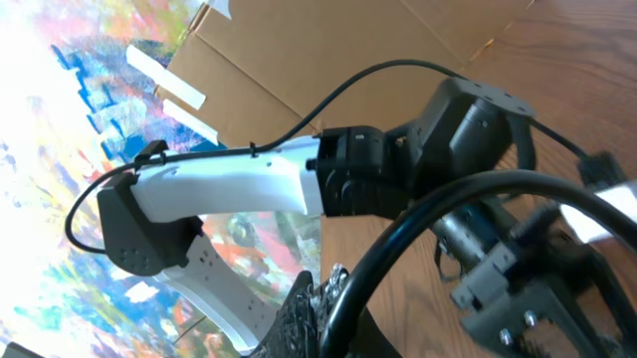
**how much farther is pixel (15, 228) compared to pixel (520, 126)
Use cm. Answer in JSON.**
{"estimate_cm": 87}

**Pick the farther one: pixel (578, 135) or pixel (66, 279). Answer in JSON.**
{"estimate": "pixel (66, 279)"}

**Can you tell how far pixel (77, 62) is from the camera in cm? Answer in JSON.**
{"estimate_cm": 87}

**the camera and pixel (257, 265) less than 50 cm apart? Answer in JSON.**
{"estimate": false}

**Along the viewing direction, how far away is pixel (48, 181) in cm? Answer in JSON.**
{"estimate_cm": 102}

